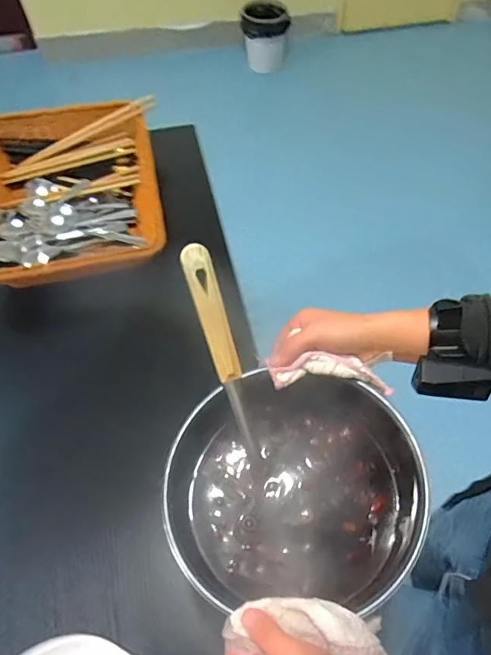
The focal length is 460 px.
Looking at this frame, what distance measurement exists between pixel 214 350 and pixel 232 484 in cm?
14.0

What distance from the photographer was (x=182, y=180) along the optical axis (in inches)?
36.58

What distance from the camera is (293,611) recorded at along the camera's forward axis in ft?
1.077

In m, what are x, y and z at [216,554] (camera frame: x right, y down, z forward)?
(-0.027, 0.214, 0.418)

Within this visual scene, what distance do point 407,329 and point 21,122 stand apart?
892 mm

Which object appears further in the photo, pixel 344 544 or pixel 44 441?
pixel 44 441

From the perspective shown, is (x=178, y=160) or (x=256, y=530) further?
(x=178, y=160)

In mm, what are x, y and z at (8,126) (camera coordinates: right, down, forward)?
(-452, -383, 965)

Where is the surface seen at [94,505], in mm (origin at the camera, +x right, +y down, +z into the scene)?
(-195, 234, 598)

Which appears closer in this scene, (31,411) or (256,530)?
(256,530)

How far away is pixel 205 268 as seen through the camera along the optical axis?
0.414 m

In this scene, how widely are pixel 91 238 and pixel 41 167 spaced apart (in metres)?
0.248

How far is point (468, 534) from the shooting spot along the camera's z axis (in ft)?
1.612

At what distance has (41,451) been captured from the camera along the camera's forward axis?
24.94 inches

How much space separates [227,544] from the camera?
0.423 meters

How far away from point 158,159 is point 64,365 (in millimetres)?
431

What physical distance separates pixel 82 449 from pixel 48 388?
4.20 inches

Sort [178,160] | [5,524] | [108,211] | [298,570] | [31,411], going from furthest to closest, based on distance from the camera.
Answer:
[178,160]
[108,211]
[31,411]
[5,524]
[298,570]

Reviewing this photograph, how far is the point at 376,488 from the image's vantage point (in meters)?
0.453

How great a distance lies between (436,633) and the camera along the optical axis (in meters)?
0.452

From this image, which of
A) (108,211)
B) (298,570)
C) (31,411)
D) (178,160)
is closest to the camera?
(298,570)

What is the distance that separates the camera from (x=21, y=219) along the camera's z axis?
82.9 centimetres

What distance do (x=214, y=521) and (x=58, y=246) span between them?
548 millimetres
